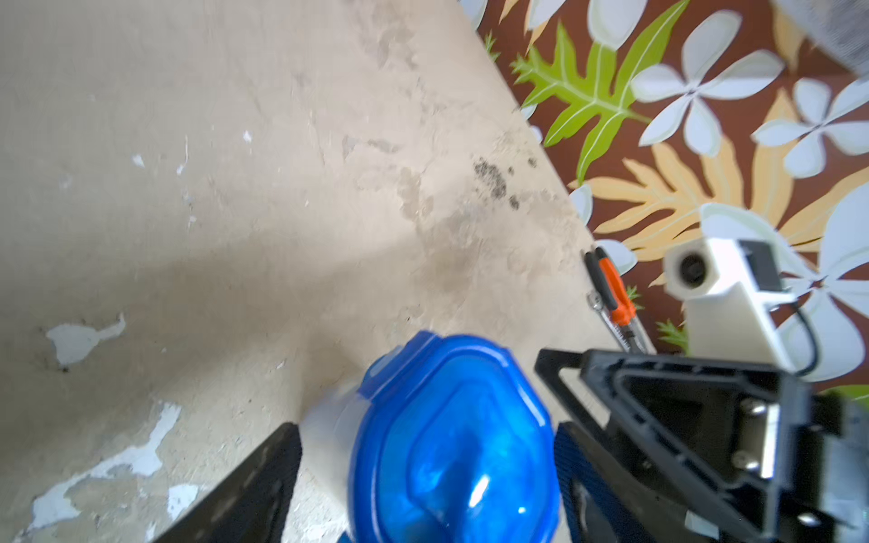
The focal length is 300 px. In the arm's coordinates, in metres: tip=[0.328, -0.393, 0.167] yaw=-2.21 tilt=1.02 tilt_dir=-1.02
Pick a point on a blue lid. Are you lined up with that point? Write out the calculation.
Blue lid: at (454, 464)
Going straight down, the gripper lands at: (428, 440)
Offset right in the image ~ 0.010 m
Offset up in the image ~ -0.007 m
Image right, in the arm's axes = (cos(yaw), sin(yaw)) = (cos(-2.21), sin(-2.21)) = (-0.597, -0.803)
Image up, in the arm's axes = (-sin(yaw), cos(yaw)) = (0.803, -0.597)
Move = offset right * image right + offset up * image up = 0.010 * (-0.597, -0.803) + (-0.007) * (0.803, -0.597) = (-0.012, -0.004) m
Target = tip + move = (0.328, -0.393) + (-0.012, -0.004) = (0.316, -0.397) m
Distance to move = sqrt((-0.012)**2 + (-0.004)**2) = 0.013 m
Lined up (within 0.02 m)? 0.013 < 0.02, so yes
